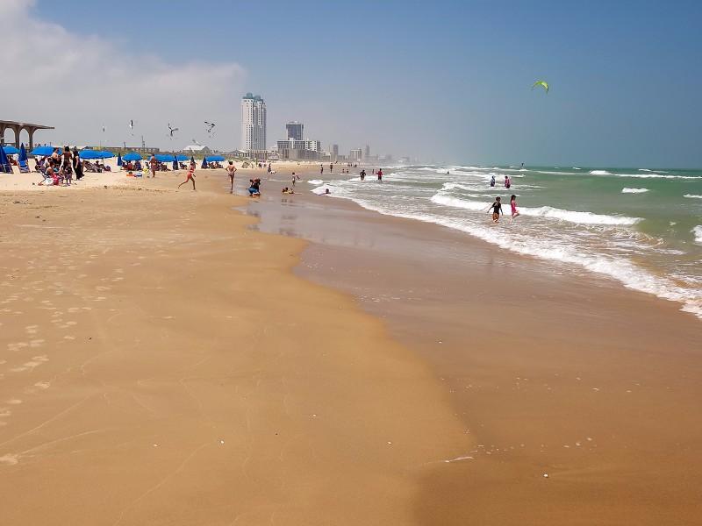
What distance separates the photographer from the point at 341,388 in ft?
14.9

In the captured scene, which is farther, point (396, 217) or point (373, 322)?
point (396, 217)

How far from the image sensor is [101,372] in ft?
14.8

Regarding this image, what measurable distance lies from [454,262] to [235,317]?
6194mm

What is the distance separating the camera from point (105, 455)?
129 inches

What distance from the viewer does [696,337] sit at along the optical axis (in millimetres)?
6375

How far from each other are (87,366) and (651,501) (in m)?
4.40

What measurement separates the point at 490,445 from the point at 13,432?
3.26 meters

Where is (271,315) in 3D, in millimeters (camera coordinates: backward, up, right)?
(-6676, -671, -1020)

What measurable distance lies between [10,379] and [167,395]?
4.30ft

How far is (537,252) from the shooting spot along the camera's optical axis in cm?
1299

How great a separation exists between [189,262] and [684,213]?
24103 millimetres

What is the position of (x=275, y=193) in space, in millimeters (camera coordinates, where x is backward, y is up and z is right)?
(-33062, 4439, -4829)

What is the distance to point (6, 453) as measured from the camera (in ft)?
10.6

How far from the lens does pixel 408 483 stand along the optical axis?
3.21m

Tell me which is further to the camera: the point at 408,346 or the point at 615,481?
the point at 408,346

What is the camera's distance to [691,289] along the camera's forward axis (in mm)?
8969

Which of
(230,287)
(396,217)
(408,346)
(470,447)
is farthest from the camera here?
(396,217)

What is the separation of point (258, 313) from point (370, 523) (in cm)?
415

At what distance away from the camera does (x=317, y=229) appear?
53.5 ft

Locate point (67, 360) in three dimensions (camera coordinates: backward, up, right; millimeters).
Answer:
(-4684, -882, -2559)

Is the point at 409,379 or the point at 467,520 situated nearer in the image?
the point at 467,520

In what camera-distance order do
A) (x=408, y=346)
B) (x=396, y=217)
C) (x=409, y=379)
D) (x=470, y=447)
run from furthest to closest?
(x=396, y=217)
(x=408, y=346)
(x=409, y=379)
(x=470, y=447)
